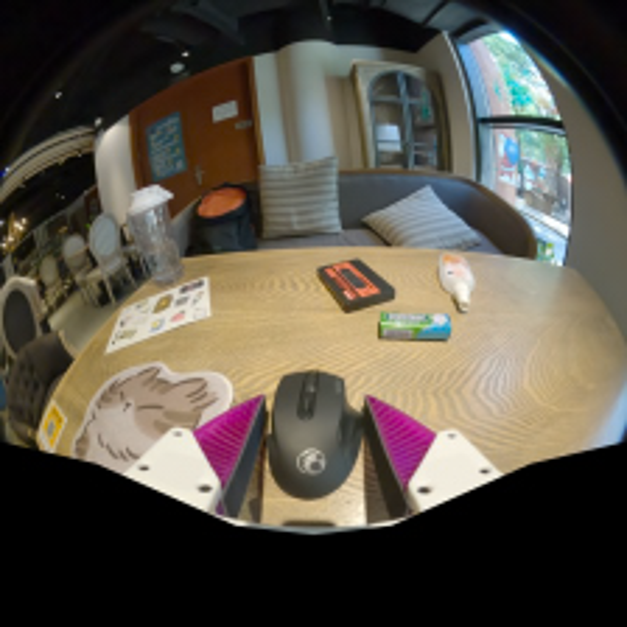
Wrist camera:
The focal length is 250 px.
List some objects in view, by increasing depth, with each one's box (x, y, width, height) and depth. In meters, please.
- cat-shaped mouse pad: [73, 361, 159, 112]; 0.215 m
- green and blue box: [378, 314, 73, 27]; 0.271 m
- white glue bottle: [439, 252, 37, 62]; 0.343 m
- clear plastic cup: [129, 185, 53, 101]; 0.375 m
- white sticker sheet: [106, 277, 104, 76]; 0.395 m
- gray sofa: [174, 171, 363, 89]; 0.891 m
- striped pillow: [361, 185, 120, 64]; 1.011 m
- black bag: [185, 185, 73, 73]; 1.126 m
- striped pillow: [260, 157, 81, 81]; 1.172 m

